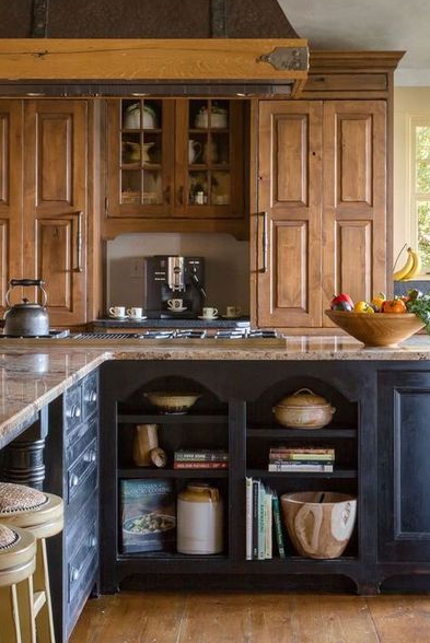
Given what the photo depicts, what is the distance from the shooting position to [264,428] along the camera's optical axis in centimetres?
336

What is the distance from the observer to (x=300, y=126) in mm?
5272

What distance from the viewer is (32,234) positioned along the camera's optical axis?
17.2 ft

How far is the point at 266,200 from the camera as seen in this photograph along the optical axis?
5275 mm

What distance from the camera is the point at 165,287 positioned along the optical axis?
222 inches

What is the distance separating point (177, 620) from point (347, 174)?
123 inches

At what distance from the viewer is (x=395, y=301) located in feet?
10.9

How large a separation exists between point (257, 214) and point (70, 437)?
290cm

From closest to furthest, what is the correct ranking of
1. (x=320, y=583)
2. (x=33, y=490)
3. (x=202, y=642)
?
(x=33, y=490), (x=202, y=642), (x=320, y=583)

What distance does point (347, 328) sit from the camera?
3392mm

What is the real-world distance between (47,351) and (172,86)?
1102mm

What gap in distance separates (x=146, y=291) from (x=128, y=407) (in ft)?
7.66

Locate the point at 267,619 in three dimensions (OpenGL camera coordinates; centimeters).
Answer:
(18, -102, -300)

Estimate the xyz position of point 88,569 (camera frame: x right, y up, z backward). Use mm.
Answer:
(-430, -839, -2966)

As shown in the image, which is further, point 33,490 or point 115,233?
point 115,233

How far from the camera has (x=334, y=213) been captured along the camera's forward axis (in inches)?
208

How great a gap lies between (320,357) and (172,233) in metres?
2.82

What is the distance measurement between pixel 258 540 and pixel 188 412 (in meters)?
0.54

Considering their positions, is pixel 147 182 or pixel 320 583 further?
pixel 147 182

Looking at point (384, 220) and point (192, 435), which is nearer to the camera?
point (192, 435)

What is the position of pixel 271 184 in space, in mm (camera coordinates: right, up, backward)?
(345, 832, -5270)

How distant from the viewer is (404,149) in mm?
6062

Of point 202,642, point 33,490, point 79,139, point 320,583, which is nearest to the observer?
point 33,490
